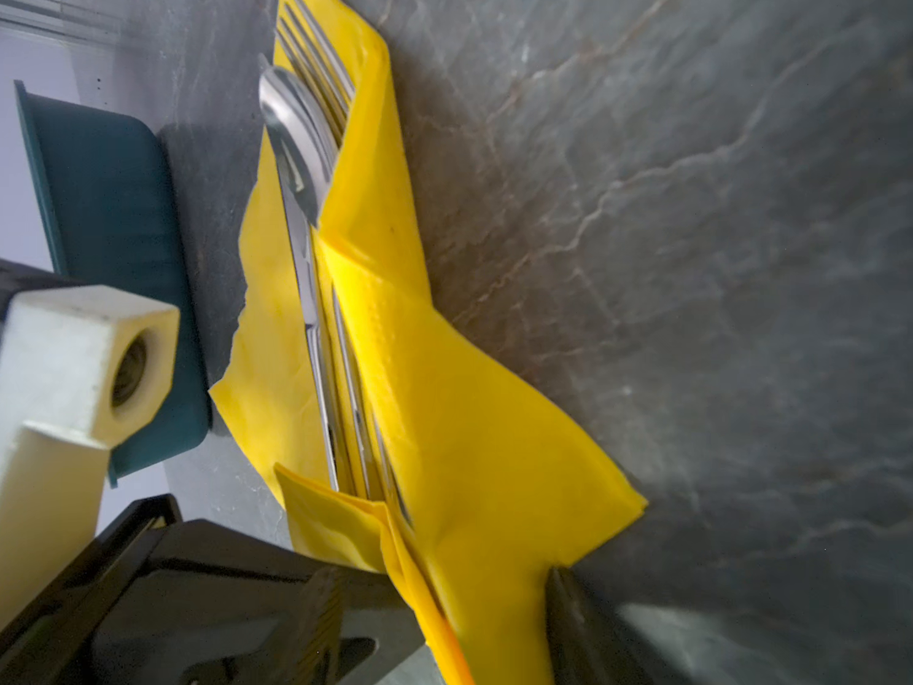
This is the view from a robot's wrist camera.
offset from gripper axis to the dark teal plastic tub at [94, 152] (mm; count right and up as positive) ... -201, 77
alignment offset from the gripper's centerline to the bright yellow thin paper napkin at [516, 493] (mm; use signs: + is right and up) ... 17, 22
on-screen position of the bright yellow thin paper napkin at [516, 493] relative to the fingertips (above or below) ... above
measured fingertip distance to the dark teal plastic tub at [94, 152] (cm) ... 29.8
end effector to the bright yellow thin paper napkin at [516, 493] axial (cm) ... 0.6
